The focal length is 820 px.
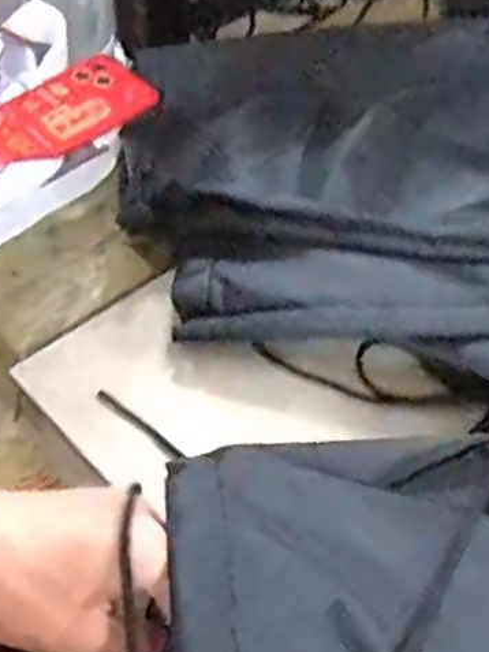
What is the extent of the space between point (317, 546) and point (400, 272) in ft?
0.698

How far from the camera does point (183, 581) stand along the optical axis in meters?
0.315

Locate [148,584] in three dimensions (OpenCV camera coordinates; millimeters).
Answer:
(-36, 97, 303)

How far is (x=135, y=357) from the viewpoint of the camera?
0.492 metres

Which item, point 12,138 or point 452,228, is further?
point 12,138

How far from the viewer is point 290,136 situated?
62.2 cm

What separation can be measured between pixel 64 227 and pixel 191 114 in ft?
0.451

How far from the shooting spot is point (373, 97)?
647mm

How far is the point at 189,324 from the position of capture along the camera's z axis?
0.486 metres

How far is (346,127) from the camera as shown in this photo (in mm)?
629

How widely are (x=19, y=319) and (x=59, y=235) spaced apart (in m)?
0.081

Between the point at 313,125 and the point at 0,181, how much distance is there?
0.238m

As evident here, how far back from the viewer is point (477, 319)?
1.540 feet

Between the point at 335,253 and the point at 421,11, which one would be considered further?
the point at 421,11

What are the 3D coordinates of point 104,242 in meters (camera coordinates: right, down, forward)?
(-0.100, -0.059, 0.581)

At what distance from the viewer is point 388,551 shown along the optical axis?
33.4 centimetres

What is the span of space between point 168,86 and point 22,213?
17.1 centimetres

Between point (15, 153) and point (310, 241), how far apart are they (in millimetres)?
250

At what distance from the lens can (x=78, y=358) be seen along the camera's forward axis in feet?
1.608

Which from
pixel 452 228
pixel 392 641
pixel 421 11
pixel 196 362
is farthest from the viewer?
pixel 421 11

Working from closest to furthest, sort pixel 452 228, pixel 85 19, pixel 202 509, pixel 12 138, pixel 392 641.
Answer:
pixel 392 641
pixel 202 509
pixel 452 228
pixel 12 138
pixel 85 19

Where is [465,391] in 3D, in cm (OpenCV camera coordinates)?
(12.6, 3.8, 47.1)

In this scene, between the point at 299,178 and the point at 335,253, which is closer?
the point at 335,253
